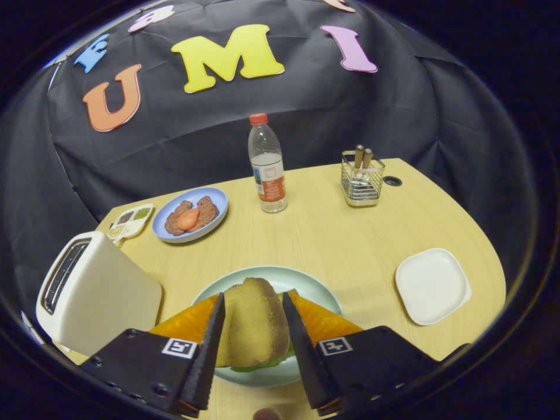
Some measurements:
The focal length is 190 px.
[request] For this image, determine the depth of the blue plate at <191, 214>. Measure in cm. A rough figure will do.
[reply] 42
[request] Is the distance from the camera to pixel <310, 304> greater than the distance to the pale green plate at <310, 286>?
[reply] no
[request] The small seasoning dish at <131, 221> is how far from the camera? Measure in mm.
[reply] 436
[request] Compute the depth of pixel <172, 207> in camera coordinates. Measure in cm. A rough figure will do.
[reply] 47
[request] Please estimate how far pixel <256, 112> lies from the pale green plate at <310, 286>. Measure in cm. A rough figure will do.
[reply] 62
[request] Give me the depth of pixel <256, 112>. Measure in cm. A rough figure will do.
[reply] 57
